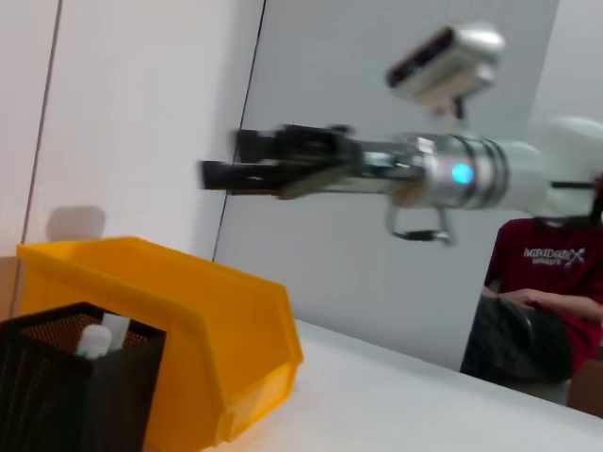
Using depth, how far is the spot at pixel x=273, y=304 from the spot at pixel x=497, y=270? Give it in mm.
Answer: approximately 1783 mm
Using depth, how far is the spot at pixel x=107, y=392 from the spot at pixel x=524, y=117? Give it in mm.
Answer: approximately 623 mm
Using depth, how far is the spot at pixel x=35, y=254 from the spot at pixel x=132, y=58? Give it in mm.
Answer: approximately 226 mm
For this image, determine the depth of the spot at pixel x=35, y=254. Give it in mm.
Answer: approximately 444 mm
